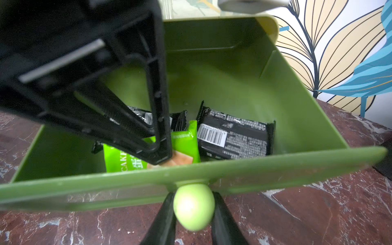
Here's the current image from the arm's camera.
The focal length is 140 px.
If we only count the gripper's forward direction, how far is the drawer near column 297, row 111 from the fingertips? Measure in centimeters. It's 5.2 cm.
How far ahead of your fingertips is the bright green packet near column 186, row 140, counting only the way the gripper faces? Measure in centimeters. The bright green packet near column 186, row 140: 2.4 cm.
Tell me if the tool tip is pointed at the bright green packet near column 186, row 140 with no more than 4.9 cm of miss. Yes
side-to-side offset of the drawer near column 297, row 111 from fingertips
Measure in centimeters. Probably 9.2 cm to the right.
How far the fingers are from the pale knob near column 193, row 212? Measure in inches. 1.3 in in a straight line.
